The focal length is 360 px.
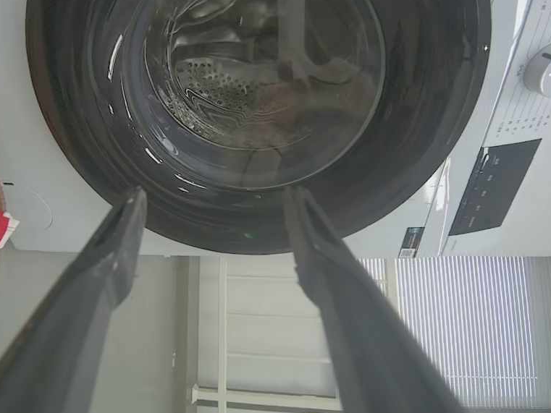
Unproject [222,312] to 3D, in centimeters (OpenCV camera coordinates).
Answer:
(-31.0, 61.0, 207.6)

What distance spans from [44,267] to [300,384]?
161.8cm

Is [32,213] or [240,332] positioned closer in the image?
[32,213]

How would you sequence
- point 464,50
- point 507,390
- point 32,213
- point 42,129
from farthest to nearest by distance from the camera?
point 507,390, point 32,213, point 42,129, point 464,50

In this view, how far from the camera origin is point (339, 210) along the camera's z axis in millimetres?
500

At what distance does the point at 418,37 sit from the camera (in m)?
0.372

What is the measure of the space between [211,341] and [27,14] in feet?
6.580

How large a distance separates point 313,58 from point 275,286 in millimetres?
1760

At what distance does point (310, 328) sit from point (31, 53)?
1.923 m

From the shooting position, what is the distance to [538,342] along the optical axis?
75.67 inches

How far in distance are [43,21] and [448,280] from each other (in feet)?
6.698

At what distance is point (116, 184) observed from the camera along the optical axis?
0.455m

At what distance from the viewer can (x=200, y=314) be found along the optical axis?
2.088 meters

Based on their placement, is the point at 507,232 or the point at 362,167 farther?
the point at 507,232

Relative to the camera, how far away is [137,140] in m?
0.454

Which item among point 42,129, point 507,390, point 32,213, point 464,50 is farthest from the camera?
point 507,390

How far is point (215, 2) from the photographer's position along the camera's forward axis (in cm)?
39.9

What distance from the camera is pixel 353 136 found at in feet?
1.501

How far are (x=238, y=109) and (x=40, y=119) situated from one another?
275 millimetres

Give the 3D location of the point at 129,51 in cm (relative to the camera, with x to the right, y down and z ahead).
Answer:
(-17.7, -18.9, 40.1)

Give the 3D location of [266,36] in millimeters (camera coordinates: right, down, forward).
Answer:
(-11, -208, 424)

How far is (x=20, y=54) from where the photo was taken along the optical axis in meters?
0.380

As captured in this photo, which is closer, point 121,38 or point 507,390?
point 121,38
